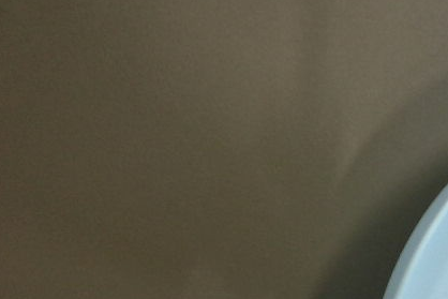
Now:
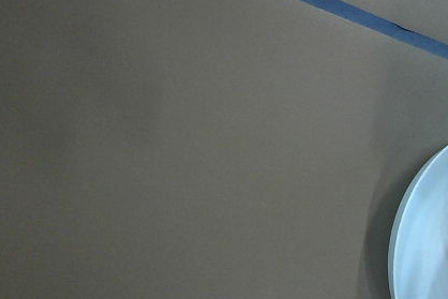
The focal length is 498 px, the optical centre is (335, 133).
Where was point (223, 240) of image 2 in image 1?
out of view
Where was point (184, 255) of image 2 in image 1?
out of view
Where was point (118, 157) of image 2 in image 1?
out of view
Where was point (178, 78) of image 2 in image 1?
out of view
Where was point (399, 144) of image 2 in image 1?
[402, 138]
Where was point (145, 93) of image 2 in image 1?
out of view
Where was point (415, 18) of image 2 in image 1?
out of view
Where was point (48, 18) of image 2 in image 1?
out of view
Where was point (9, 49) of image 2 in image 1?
out of view
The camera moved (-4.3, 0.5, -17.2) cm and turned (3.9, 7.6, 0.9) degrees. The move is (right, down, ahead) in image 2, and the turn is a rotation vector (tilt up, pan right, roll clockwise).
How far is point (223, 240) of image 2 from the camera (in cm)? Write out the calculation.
Same point in image 1: out of view, so can't triangulate
Estimated depth ≈ 28.3 cm
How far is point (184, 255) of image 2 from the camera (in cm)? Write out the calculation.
Same point in image 1: out of view, so can't triangulate
Estimated depth ≈ 27.4 cm
